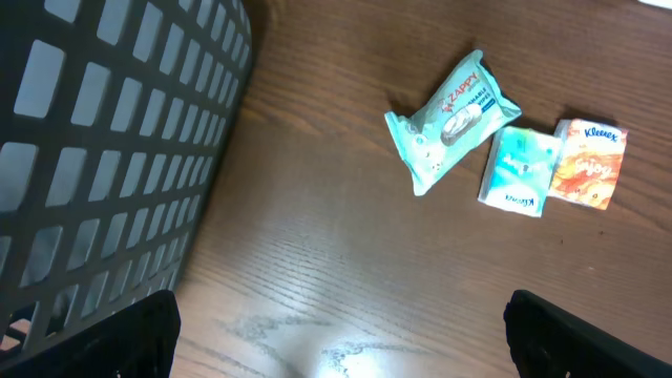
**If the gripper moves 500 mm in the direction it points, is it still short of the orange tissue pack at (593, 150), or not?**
No.

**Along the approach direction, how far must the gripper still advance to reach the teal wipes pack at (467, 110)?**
22.6 cm.

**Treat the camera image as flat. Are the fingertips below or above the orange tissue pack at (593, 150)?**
Below.

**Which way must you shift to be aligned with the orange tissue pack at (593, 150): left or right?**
Right.

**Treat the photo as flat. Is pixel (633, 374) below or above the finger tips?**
Below.

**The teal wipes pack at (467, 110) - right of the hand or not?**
Yes.

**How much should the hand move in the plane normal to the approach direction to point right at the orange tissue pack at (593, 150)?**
22.4 cm to the right; 2.7 cm down.

